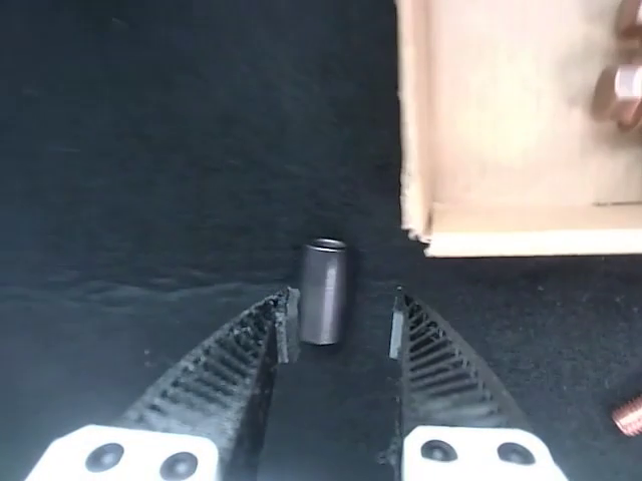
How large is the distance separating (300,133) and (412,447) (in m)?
0.134

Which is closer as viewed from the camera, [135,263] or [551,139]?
[551,139]

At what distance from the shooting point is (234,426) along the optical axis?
0.267 ft

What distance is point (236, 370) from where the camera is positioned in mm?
96

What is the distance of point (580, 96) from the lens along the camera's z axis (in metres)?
0.151

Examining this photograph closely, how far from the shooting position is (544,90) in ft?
0.502

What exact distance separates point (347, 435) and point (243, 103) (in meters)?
0.151

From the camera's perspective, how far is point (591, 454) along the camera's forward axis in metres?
0.173

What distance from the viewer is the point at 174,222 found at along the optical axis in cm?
20.9

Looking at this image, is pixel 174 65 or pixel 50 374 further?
pixel 50 374

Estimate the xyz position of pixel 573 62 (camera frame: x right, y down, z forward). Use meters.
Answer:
(0.084, -0.056, 0.149)

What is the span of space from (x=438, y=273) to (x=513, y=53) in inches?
3.23

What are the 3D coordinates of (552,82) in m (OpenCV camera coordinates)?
(0.078, -0.050, 0.152)

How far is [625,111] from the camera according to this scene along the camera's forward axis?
0.144 meters

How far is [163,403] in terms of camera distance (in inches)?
3.38

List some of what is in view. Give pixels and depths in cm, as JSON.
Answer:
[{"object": "bolt", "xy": [630, 413], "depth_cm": 16.4}]

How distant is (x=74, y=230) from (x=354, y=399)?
0.157m

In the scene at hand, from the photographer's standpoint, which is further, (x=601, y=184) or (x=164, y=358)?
(x=164, y=358)
